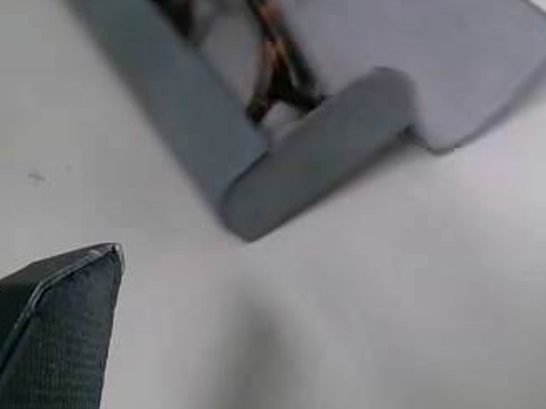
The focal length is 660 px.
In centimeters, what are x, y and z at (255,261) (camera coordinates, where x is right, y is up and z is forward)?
(-0.4, -1.5, 17.1)

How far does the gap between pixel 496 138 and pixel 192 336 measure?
0.359 ft

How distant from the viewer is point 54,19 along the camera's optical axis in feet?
0.788

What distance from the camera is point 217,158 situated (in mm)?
185

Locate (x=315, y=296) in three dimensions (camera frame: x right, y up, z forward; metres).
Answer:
(0.011, -0.023, 0.164)

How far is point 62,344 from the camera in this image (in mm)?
77

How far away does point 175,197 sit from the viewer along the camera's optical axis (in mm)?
186

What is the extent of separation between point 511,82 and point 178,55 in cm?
10.6

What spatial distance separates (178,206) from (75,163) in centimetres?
3.6

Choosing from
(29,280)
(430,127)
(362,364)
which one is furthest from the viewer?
(430,127)

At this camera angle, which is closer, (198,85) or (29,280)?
(29,280)

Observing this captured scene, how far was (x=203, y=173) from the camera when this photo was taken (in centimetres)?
18.6

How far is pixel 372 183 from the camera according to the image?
0.188 metres

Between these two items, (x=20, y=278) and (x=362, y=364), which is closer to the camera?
(x=20, y=278)

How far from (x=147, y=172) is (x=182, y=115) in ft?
0.066

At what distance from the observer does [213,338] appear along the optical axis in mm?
156

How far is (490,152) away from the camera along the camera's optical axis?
195mm
